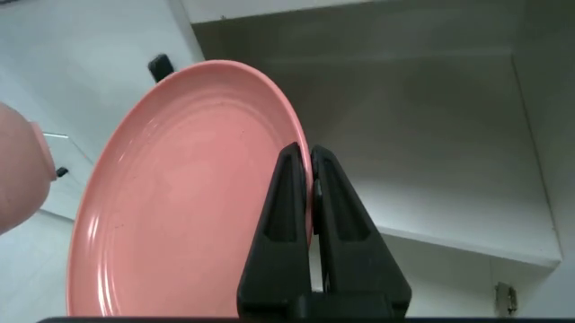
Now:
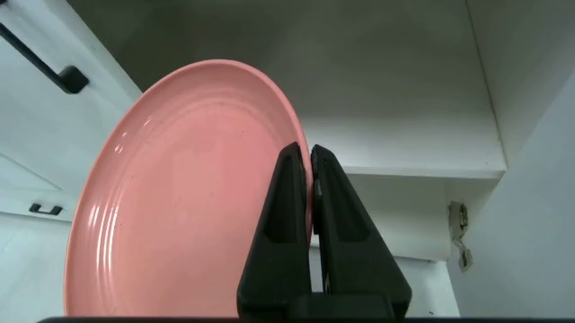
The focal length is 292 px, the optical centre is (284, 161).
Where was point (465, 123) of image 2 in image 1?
[520, 210]
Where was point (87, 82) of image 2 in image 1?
hidden
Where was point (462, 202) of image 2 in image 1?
[511, 285]
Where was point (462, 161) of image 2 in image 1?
[516, 245]
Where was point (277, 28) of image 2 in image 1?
[347, 99]
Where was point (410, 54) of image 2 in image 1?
[469, 140]
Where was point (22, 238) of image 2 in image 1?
hidden
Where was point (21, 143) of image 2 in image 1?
hidden
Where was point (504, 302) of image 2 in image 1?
out of view
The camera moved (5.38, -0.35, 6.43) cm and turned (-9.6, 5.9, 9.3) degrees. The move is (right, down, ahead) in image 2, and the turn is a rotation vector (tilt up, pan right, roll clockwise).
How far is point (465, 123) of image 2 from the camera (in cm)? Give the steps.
Match in image 1: (520, 210)
Lens distortion: small
Corrected for the turn = (520, 210) rotated by (9.6, -5.9, -9.3) degrees = (474, 126)
Disparity in x = 474 - 465 = 9 px, too small to triangulate
Estimated depth ~ 32.6 cm
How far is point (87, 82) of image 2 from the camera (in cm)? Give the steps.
Match in image 1: hidden, so can't triangulate
Estimated depth ~ 27.9 cm
